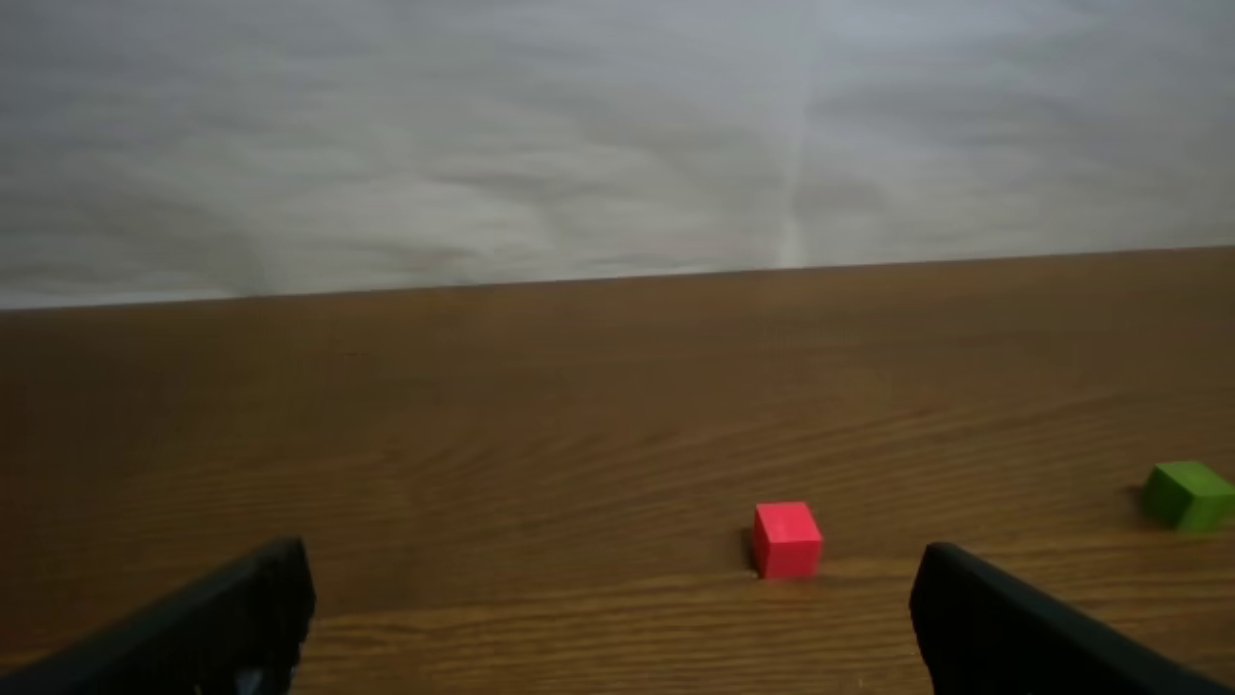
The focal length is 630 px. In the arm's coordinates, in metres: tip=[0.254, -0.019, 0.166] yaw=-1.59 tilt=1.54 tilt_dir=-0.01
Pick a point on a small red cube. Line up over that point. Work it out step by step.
Small red cube: pixel (786, 531)
Where the gripper would land: below the image
Offset right in the image ≈ 0.078 m
Offset up in the image ≈ 0.166 m
Image right, in the arm's axes = (cos(yaw), sin(yaw)) = (cos(-1.59), sin(-1.59)) = (-0.019, -1.000)
Image up, in the arm's axes = (-sin(yaw), cos(yaw)) = (1.000, -0.019)
Move = offset right × image right + offset up × image up = 0.078 × (-0.019, -1.000) + 0.166 × (1.000, -0.019) = (0.165, -0.081) m
Goal = tip + move = (0.254, -0.019) + (0.165, -0.081) = (0.419, -0.100) m
Length of the move = √(0.165² + (-0.081)²) = 0.184 m
Already lined up (within 0.02 m)? 0.184 ≥ 0.02, so no
